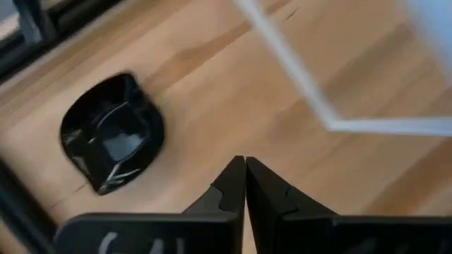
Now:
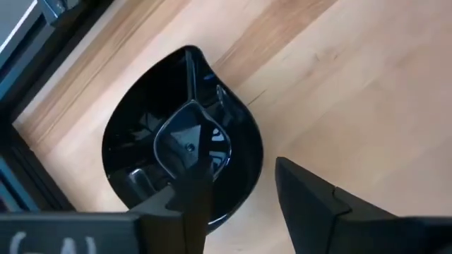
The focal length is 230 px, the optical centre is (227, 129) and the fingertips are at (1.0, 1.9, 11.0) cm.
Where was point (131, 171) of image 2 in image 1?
[89, 140]
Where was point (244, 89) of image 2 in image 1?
[158, 100]
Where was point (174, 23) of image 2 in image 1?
[118, 56]
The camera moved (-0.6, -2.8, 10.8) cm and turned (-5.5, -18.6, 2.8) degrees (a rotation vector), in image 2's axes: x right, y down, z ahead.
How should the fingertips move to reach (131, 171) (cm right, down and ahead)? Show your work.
In image 1: (89, 140)
Lens distortion: small
With the camera's turn undone = (89, 140) rotated by (5.5, 18.6, -2.8) degrees = (177, 122)
Parallax in y = 122 - 171 = -49 px
Pixels from centre = 122 - 129 = -7 px
Depth = (focal length * move down - pixels from centre * move ahead) / parallax = (230 * (-2.8) - (-7) * 10.8) / (-49) = (-644 - (-75.6)) / (-49) = -568.4 / (-49) = 11.6 cm
Right of the camera = (x - centre x) * depth / focal length = (131 - 227) * 11.6 / 230 = -4.8 cm
Down from the camera = (y - centre y) * depth / focal length = (171 - 129) * 11.6 / 230 = 2.1 cm
From the fingertips = (right, down, depth) - fingertips = (-4.8, 2.1, 11.6) - (1.0, 1.9, 11.0) = (-5.8, 0.2, 0.6) cm
Between the fingers? no
